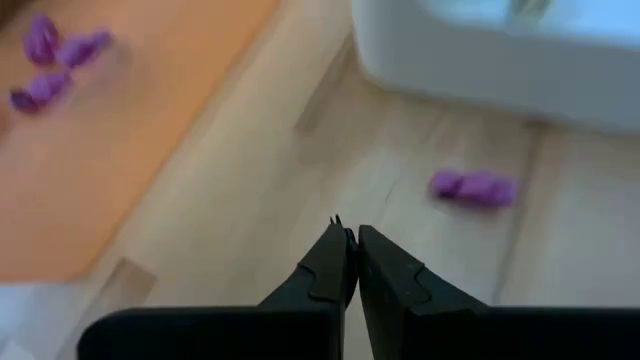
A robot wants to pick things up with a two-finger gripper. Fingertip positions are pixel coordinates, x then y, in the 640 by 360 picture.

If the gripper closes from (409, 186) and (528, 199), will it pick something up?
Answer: Yes

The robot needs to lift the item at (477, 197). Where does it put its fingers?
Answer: [[466, 228], [469, 160]]

